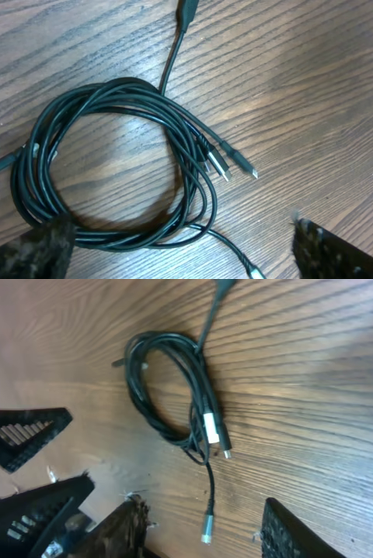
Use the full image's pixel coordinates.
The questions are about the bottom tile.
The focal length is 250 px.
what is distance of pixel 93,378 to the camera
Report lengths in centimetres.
42.1 centimetres
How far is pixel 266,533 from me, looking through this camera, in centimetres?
8.7 centimetres
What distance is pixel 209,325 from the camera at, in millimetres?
224 millimetres
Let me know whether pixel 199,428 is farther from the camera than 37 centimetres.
no
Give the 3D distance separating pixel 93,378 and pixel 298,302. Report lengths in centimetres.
34.1 centimetres
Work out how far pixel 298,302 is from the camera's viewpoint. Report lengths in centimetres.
16.5 centimetres
